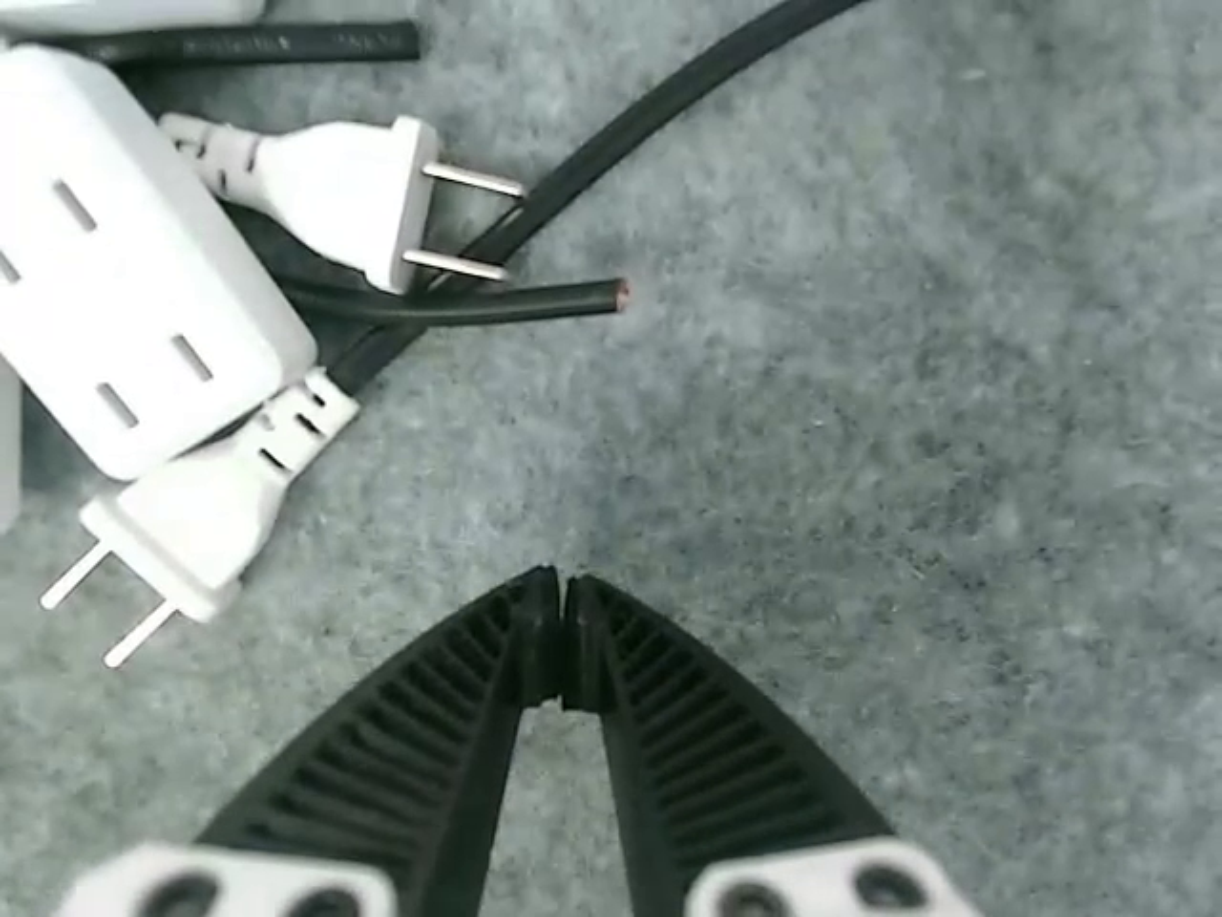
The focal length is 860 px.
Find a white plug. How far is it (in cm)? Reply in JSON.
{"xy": [346, 186], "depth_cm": 12.2}
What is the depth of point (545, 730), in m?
0.14
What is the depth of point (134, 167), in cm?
11.1
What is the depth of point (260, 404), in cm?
13.1
